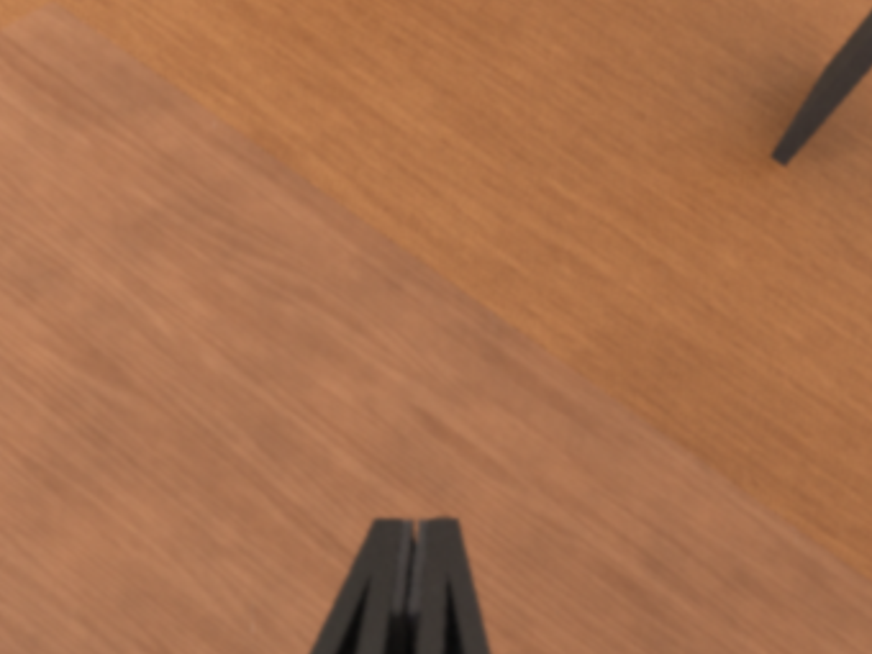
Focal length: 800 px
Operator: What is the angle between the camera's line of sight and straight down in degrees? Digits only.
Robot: 32
